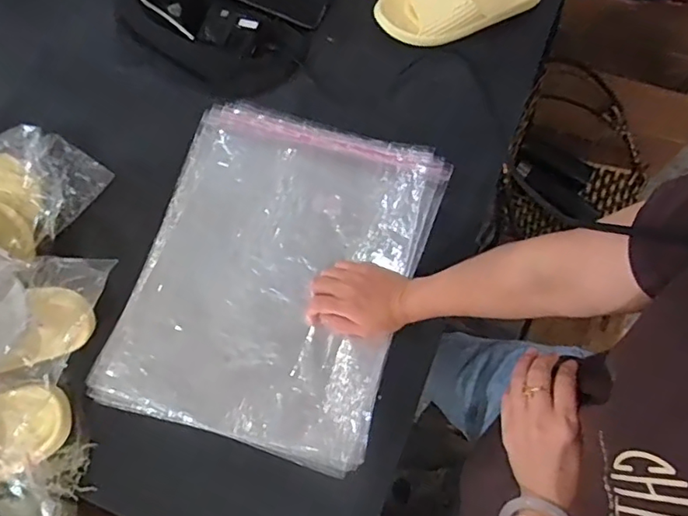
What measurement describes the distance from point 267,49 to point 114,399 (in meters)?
0.496

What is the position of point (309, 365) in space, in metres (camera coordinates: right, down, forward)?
(-0.040, 0.124, 0.640)

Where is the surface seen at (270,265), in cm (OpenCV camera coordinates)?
(-8.9, 0.9, 67.4)

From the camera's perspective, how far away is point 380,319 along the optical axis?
627 millimetres

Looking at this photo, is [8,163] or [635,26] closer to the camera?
[8,163]

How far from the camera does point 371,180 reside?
0.700 m

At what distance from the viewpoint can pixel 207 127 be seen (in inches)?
28.68

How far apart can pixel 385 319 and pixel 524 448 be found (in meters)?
0.215

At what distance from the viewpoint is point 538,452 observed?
447 millimetres

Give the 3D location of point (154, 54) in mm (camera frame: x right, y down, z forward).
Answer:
(-266, -286, 780)

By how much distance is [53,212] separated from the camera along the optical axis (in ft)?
2.130

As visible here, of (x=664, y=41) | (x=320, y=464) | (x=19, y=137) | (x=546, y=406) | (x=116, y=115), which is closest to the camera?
(x=546, y=406)

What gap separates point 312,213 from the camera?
691 mm

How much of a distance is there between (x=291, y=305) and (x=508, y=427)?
29.2 cm

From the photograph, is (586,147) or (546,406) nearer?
(546,406)

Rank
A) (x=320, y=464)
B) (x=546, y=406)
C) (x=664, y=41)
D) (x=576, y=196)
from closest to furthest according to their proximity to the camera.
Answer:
(x=546, y=406) < (x=320, y=464) < (x=576, y=196) < (x=664, y=41)

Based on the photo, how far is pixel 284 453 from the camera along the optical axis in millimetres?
590

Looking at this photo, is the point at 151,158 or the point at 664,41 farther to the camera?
the point at 664,41

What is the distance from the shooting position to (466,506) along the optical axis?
655mm

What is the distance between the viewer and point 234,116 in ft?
2.397

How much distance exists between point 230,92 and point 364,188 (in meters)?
0.249

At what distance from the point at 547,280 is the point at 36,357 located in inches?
21.60

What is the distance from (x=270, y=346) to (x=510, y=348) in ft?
1.023
